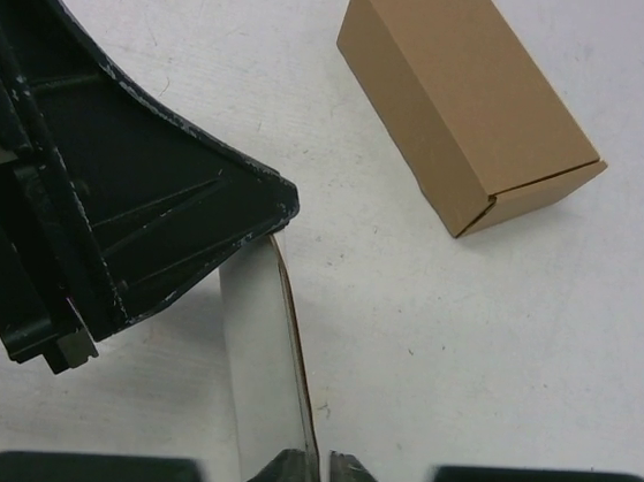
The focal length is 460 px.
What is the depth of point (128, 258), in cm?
12.4
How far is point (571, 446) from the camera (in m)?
0.261
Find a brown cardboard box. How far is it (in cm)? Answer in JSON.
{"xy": [489, 140], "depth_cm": 26.3}
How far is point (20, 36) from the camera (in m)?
0.093
